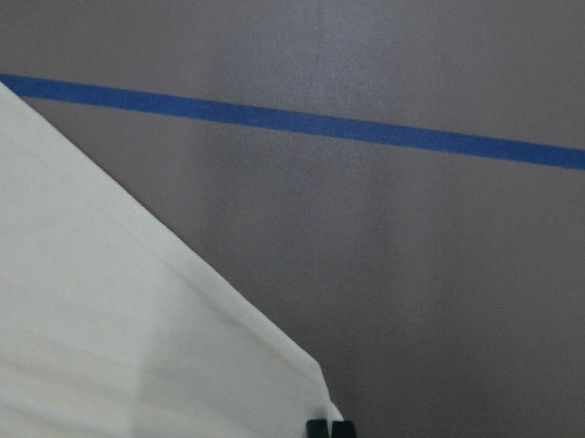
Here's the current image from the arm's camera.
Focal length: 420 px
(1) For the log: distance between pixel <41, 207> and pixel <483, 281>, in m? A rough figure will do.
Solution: 0.19 m
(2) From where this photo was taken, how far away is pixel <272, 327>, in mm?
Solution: 166 mm
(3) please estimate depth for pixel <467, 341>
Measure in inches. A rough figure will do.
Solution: 7 in
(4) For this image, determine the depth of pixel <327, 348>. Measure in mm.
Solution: 165 mm
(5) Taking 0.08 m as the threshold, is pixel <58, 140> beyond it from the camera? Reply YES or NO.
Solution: YES
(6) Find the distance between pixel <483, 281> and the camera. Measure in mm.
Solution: 175 mm
